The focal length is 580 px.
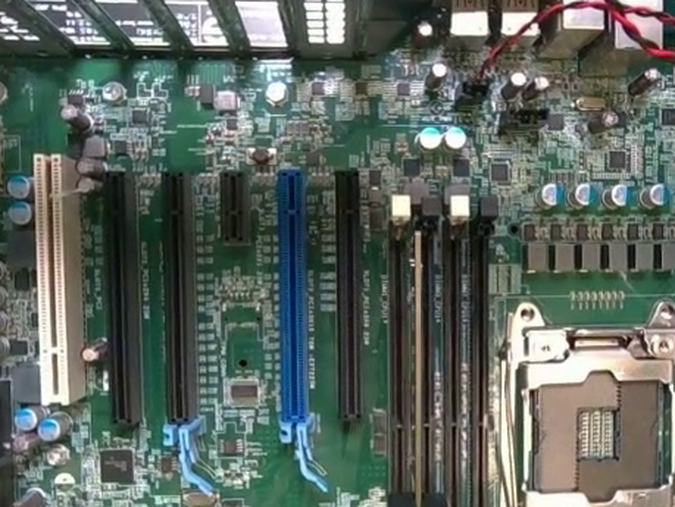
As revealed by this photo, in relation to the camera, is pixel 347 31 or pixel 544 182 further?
pixel 544 182

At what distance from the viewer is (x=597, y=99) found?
218mm

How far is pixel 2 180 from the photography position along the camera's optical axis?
0.717 feet

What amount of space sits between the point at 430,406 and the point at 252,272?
8.4cm

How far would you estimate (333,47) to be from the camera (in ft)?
0.698

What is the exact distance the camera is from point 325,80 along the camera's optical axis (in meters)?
0.221

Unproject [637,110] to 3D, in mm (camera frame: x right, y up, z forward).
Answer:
(116, 55, 220)

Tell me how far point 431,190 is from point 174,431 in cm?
12.8

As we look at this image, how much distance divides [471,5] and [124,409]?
190 mm

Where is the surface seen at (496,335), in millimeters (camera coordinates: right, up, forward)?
(61, -32, 217)

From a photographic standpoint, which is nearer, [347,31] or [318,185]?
[347,31]

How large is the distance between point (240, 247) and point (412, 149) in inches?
2.93

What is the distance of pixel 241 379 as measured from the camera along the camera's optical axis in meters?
0.218

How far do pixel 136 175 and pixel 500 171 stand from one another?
13.6 centimetres

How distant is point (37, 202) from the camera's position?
20.5 cm

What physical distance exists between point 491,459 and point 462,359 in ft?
0.133

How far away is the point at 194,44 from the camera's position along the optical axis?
0.213 m

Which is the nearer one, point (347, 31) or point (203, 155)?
point (347, 31)

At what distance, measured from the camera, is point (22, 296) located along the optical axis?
8.58 inches

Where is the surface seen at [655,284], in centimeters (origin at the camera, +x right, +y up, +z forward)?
(12.4, -1.2, 21.8)

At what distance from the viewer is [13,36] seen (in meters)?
0.205
